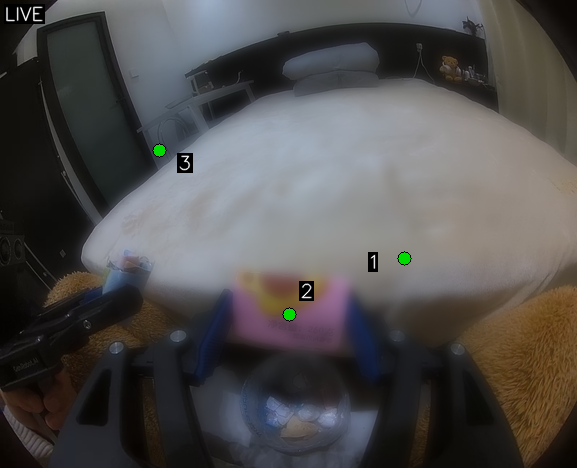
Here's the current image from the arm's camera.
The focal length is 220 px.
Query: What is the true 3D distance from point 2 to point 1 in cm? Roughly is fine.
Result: 16 cm
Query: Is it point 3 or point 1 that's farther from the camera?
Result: point 3
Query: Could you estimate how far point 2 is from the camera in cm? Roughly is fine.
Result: 11 cm
